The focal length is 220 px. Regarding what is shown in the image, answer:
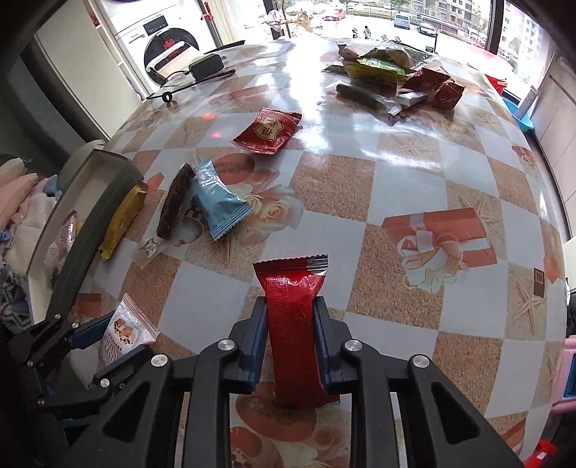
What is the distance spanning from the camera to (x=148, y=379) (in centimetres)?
5.5

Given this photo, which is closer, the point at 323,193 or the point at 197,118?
the point at 323,193

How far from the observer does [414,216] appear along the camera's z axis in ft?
0.481

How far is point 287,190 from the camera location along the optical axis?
0.174 meters

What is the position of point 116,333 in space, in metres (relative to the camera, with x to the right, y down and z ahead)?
(-0.138, 0.069, 0.126)

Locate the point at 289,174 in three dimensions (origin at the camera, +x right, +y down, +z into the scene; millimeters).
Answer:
(0, -60, 181)

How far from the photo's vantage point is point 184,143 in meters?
0.235

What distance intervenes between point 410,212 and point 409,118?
0.426 ft

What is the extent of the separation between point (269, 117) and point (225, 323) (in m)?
0.186

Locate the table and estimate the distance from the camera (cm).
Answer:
(396, 187), 15.9 cm

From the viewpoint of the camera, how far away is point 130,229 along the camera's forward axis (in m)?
0.195

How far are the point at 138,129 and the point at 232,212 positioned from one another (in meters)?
0.339

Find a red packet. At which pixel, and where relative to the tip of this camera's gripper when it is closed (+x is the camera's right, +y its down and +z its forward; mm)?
(268, 131), offset (-21, -143, 59)

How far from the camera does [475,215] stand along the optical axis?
13.6 centimetres

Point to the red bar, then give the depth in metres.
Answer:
[293, 331], 0.106 metres

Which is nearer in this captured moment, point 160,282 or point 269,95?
point 160,282

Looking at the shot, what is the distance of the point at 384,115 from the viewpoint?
0.196 metres

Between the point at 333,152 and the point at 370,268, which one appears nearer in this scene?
the point at 370,268

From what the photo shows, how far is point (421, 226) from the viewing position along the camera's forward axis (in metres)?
0.143

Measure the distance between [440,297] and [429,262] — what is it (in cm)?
2.5
